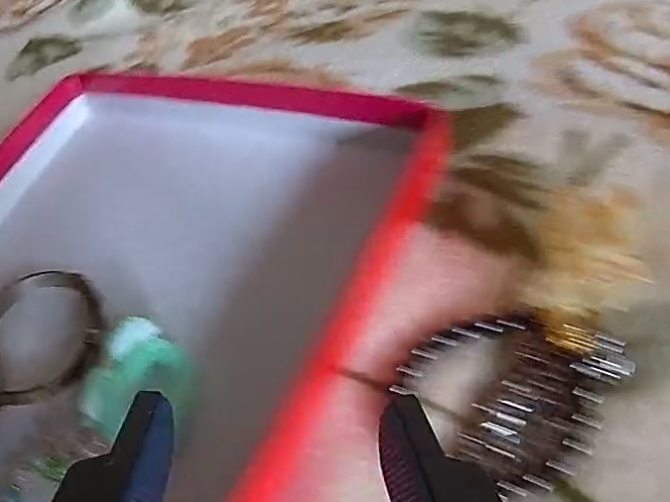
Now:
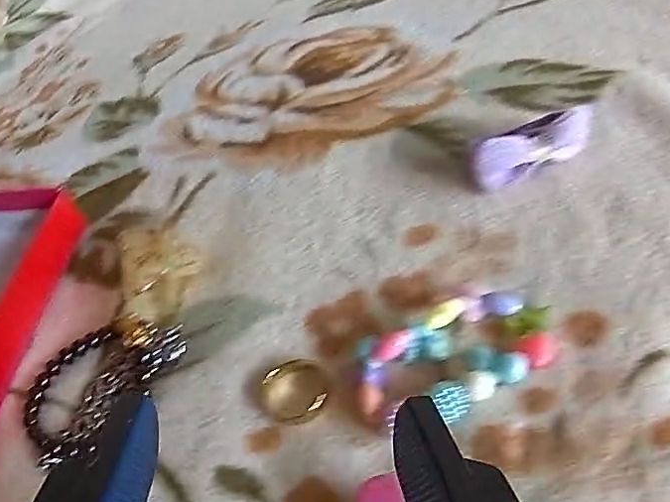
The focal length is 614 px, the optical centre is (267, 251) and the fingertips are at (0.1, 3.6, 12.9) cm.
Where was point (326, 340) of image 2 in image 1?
out of view
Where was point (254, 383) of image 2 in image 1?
out of view
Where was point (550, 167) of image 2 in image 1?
out of view
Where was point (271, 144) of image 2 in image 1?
out of view
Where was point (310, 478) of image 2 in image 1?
out of view
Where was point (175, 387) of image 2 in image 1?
[616, 414]
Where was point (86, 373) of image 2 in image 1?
[474, 370]
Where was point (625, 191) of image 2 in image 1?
out of view
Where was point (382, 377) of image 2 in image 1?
out of view
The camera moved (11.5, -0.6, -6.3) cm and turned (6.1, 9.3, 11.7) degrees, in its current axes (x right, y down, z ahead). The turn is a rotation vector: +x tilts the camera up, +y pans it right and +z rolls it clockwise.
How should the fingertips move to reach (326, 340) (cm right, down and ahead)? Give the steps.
Same point in image 1: out of view, so can't triangulate
Estimated depth ~ 20.5 cm
Right of the camera = (x - centre x) * depth / focal length = (326 - 267) * 20.5 / 614 = 2.0 cm
Down from the camera = (y - centre y) * depth / focal length = (340 - 251) * 20.5 / 614 = 3.0 cm
Offset = (right, down, depth) - fingertips = (2.0, 3.0, 20.5) - (0.1, 3.6, 12.9) = (1.9, -0.6, 7.6) cm
If I closed now, would that point be between the fingertips? no
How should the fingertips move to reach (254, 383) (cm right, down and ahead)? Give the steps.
Same point in image 1: out of view, so can't triangulate
Estimated depth ~ 20.5 cm
Right of the camera = (x - centre x) * depth / focal length = (254 - 267) * 20.5 / 614 = -0.4 cm
Down from the camera = (y - centre y) * depth / focal length = (383 - 251) * 20.5 / 614 = 4.4 cm
Offset = (right, down, depth) - fingertips = (-0.4, 4.4, 20.5) - (0.1, 3.6, 12.9) = (-0.5, 0.8, 7.6) cm
If I closed now, would that point be between the fingertips? no
